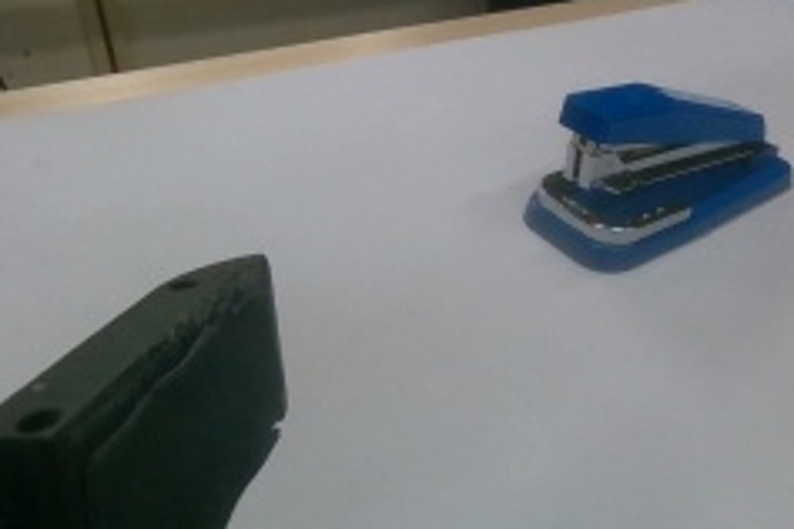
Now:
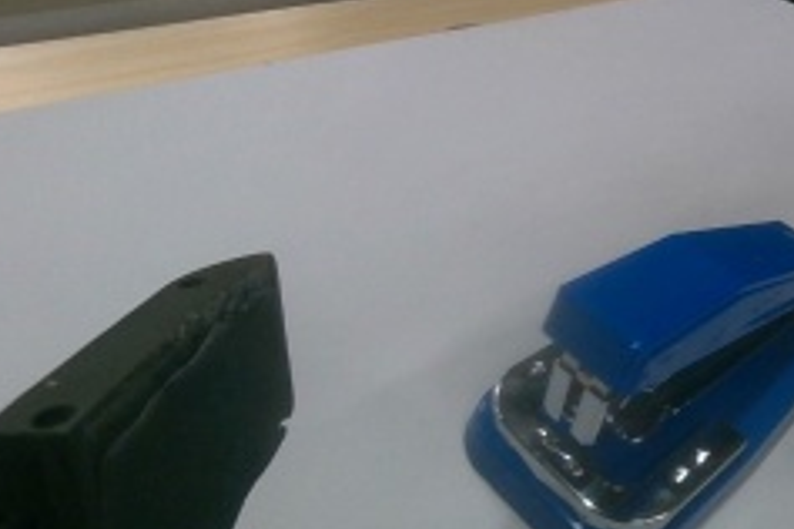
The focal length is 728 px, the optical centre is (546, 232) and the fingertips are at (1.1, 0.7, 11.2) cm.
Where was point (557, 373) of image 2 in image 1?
[570, 153]
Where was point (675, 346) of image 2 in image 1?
[629, 121]
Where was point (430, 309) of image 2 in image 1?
[504, 166]
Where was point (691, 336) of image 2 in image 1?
[641, 119]
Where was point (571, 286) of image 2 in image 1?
[571, 97]
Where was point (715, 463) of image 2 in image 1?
[667, 213]
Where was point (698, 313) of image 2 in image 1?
[644, 108]
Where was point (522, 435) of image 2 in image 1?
[554, 201]
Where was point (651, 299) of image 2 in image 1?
[616, 101]
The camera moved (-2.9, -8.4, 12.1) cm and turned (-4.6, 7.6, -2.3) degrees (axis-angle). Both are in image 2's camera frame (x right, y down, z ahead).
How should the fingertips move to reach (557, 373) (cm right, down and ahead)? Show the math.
Match in image 1: (570, 153)
Lens distortion: small
With the camera's turn undone = (570, 153) rotated by (4.6, -7.6, 2.3) degrees = (477, 92)
Shift in y = 92 − 373 = -281 px
Pixels from centre = 92 − 232 = -140 px
Depth = (focal length × move down − pixels from centre × move ahead) ÷ shift = (728 × (-8.4) − (-140) × 12.1) ÷ (-281) = (-6115.2 − (-1694)) ÷ (-281) = -4421.2 ÷ (-281) = 15.7 cm
Right of the camera = (x − centre x) × depth ÷ focal length = (557 − 546) × 15.7 ÷ 728 = 0.2 cm
Down from the camera = (y − centre y) × depth ÷ focal length = (373 − 232) × 15.7 ÷ 728 = 3.0 cm
Offset = (right, down, depth) − fingertips = (0.2, 3.0, 15.7) − (1.1, 0.7, 11.2) = (-0.9, 2.3, 4.5) cm
Between the fingers? no
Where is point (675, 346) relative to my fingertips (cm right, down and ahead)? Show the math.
Match in image 1: (629, 121)
Lens distortion: small
With the camera's turn undone = (629, 121) rotated by (4.6, -7.6, 2.3) degrees = (538, 63)
Shift in y = 63 − 346 = -283 px
Pixels from centre = 63 − 232 = -169 px
Depth = (focal length × move down − pixels from centre × move ahead) ÷ shift = (728 × (-8.4) − (-169) × 12.1) ÷ (-283) = (-6115.2 − (-2044.9)) ÷ (-283) = -4070.3 ÷ (-283) = 14.4 cm
Right of the camera = (x − centre x) × depth ÷ focal length = (675 − 546) × 14.4 ÷ 728 = 2.6 cm
Down from the camera = (y − centre y) × depth ÷ focal length = (346 − 232) × 14.4 ÷ 728 = 2.3 cm
Offset = (right, down, depth) − fingertips = (2.6, 2.3, 14.4) − (1.1, 0.7, 11.2) = (1.5, 1.6, 3.2) cm
Between the fingers? no
